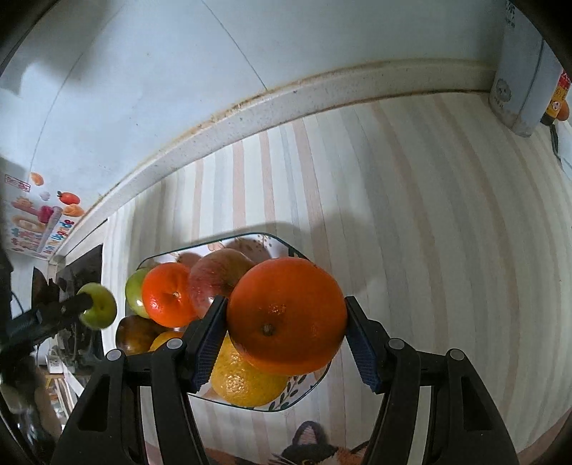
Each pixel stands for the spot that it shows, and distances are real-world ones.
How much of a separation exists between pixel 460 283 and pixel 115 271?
495 millimetres

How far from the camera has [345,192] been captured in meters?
0.195

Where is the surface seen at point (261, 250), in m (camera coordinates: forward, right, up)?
(0.190, -0.020, -0.006)

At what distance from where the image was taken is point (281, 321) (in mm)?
87

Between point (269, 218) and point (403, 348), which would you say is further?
point (269, 218)

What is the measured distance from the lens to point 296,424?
159mm

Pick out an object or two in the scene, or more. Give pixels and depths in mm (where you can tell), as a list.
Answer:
- striped counter (410,233): 166 mm
- red apple (214,275): 146 mm
- cat-print mat (315,450)
- white wall ledge (286,100): 209 mm
- grey box (518,78)
- large orange (286,315): 87 mm

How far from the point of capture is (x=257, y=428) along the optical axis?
170 mm

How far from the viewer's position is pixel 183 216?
0.876 feet

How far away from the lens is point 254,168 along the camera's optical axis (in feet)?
0.788

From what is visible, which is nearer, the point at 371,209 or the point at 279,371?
the point at 279,371

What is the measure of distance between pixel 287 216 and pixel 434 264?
0.142 meters

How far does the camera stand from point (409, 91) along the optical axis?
0.609 ft

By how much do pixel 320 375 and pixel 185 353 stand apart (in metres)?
0.112

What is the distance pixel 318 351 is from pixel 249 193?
188 millimetres

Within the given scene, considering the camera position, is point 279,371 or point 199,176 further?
point 199,176

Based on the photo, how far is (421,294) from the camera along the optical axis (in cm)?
15.1

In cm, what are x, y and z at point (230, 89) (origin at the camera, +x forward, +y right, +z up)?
(19.6, -6.0, 16.9)
